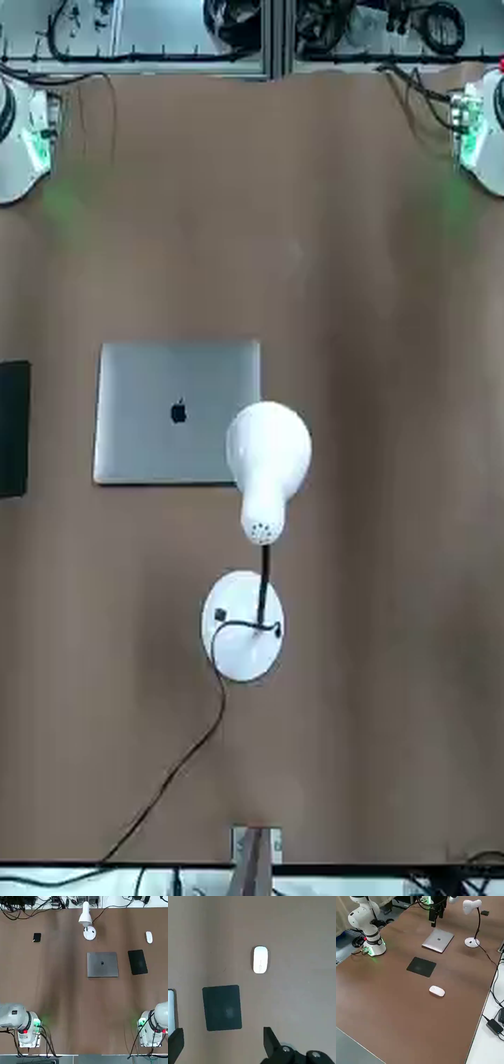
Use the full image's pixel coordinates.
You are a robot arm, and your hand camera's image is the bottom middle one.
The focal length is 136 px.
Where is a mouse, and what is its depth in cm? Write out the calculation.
Position in the image: (260, 959)
Endpoints: (260, 946), (260, 973)
Apparent span = 973 - 946 = 27 px
Actual span: about 11.5 cm
Distance from the camera = focal length * actual span / apparent span = 136 * 11.5 / 27 = 57.9 cm
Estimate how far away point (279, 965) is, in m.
0.587
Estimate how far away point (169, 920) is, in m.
0.567
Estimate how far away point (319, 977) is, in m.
0.591
